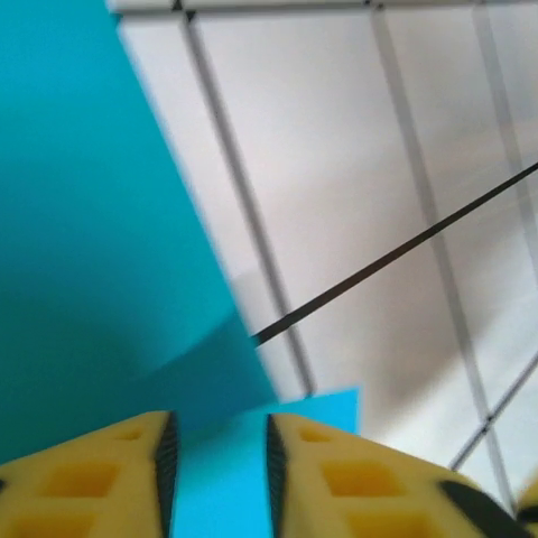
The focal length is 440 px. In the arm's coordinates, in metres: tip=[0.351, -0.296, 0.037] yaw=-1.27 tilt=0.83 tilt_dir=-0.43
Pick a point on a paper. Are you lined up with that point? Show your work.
Paper: pixel (27, 224)
Going straight down, the gripper lands at: (160, 412)
Offset right in the picture ≈ -0.035 m
Offset up in the picture ≈ 0.046 m
Picture right, in the arm's axes = (cos(yaw), sin(yaw)) = (cos(-1.27), sin(-1.27)) = (0.296, -0.955)
Picture up, in the arm's axes = (-sin(yaw), cos(yaw)) = (0.955, 0.296)
Move = offset right × picture right + offset up × picture up = -0.035 × (0.296, -0.955) + 0.046 × (0.955, 0.296) = (0.034, 0.047) m
Target = tip + move = (0.351, -0.296) + (0.034, 0.047) = (0.385, -0.249) m
Distance to move = √(0.034² + 0.047²) = 0.058 m
Lined up (within 0.02 m)? 0.058 ≥ 0.02, so no
